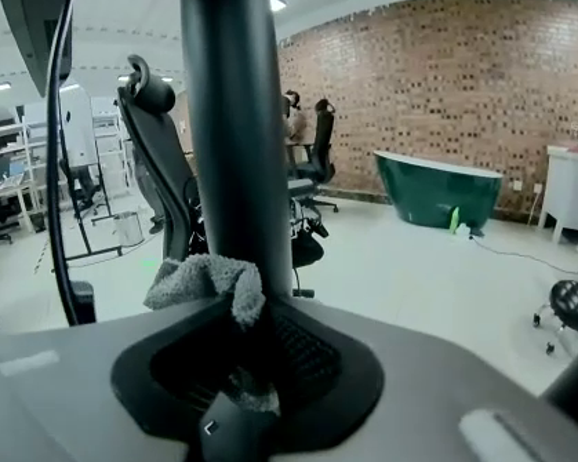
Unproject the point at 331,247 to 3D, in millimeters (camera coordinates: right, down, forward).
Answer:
(353, 140, 1757)

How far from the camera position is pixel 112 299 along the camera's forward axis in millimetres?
1058

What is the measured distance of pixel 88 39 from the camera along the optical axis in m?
1.364

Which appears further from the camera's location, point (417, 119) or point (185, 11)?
point (417, 119)

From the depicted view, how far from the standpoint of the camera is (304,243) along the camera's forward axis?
0.728 meters

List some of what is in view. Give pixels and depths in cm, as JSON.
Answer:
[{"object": "grey cloth", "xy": [204, 284], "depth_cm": 11.0}]

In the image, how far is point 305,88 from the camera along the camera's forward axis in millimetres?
2573

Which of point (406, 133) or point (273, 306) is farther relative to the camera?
point (406, 133)

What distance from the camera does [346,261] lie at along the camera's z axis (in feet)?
5.118

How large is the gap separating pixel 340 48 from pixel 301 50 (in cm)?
59.7

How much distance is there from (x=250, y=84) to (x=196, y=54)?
30mm

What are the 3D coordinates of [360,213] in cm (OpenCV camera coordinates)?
(84.2, -19.4, 243.2)

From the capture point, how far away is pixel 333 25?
1981mm

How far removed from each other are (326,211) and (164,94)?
2152 millimetres

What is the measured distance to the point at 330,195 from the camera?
3022 millimetres

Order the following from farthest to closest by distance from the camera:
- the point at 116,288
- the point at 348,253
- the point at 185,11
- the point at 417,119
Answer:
the point at 417,119 > the point at 348,253 > the point at 116,288 > the point at 185,11

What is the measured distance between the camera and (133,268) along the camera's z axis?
4.554 feet

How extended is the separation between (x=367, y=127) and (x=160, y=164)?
2583 millimetres
